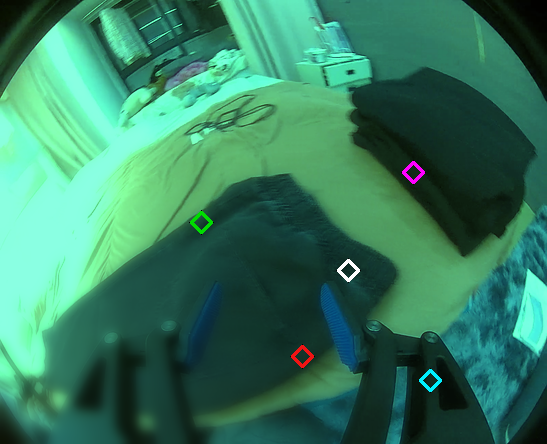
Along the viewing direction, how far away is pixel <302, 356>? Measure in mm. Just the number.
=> 174
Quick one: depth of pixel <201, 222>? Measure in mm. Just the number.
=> 315
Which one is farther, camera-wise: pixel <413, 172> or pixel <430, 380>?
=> pixel <413, 172>
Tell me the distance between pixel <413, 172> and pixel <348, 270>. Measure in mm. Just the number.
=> 157
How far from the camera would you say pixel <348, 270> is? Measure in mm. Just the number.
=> 214
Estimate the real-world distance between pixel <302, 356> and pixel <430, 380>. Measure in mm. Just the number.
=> 149
